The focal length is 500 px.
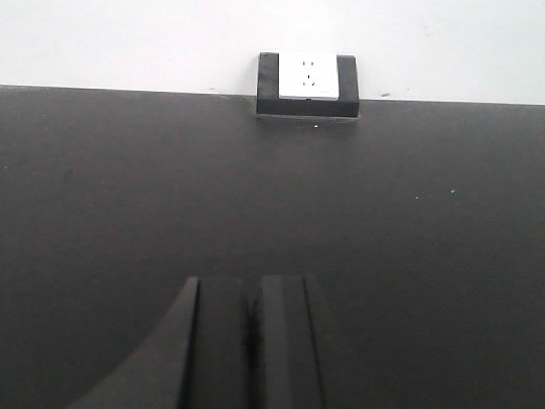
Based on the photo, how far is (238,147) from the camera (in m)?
0.610

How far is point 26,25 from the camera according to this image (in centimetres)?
71.7

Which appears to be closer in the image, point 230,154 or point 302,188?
point 302,188

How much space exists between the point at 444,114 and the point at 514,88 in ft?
0.463

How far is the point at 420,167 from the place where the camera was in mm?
585

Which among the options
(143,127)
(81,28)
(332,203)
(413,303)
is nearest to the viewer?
(413,303)

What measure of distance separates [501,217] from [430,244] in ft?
0.322

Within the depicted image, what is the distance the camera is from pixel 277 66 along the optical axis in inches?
28.85

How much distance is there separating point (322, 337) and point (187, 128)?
1.920ft

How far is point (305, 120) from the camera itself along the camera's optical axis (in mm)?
699

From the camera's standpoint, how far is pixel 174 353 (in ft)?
0.288

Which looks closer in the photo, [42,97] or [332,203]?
[332,203]

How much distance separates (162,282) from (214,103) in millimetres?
418

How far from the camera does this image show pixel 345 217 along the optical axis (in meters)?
0.482

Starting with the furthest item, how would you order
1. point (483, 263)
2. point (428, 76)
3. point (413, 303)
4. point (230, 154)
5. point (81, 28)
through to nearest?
point (428, 76), point (81, 28), point (230, 154), point (483, 263), point (413, 303)

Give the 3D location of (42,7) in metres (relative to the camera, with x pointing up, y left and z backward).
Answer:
(0.286, 0.333, -0.705)

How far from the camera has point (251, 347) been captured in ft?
0.308

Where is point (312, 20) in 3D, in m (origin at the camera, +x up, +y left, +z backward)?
(0.273, -0.060, -0.736)

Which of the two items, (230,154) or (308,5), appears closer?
(230,154)

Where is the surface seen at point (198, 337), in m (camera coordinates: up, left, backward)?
(-0.025, 0.014, -0.095)

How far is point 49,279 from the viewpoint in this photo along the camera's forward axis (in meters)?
0.378

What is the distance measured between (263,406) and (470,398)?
0.273 meters

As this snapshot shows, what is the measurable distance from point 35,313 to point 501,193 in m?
0.457
